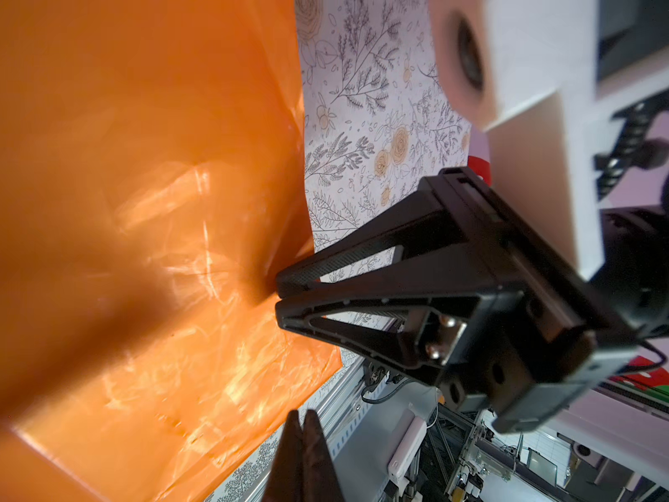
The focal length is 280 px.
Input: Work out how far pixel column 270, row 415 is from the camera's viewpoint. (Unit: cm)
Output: 17.4 cm
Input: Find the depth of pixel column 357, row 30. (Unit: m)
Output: 0.236 m
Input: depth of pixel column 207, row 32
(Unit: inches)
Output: 3.0 in
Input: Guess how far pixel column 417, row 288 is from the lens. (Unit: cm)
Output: 10.5 cm
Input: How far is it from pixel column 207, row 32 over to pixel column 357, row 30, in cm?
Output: 20.0 cm
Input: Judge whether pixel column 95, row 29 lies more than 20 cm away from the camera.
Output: nope
